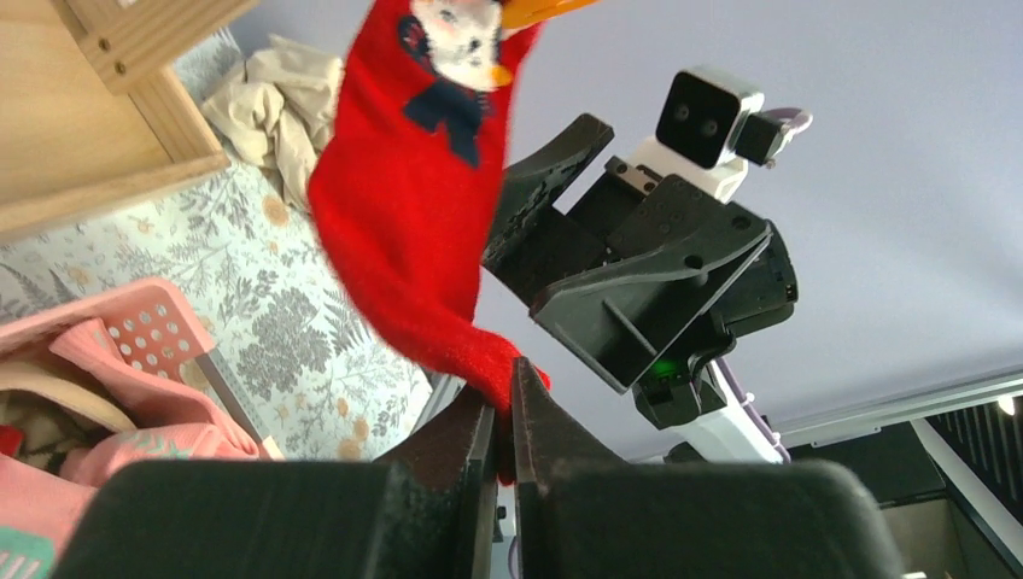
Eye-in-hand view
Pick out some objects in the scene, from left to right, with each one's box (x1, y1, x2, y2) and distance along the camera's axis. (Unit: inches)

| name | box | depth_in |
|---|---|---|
| pink cloth | [0, 320, 261, 579] | 10.9 |
| wooden box | [0, 0, 257, 242] | 17.5 |
| pink plastic basket | [0, 277, 281, 458] | 14.8 |
| beige cloth | [201, 35, 343, 212] | 23.3 |

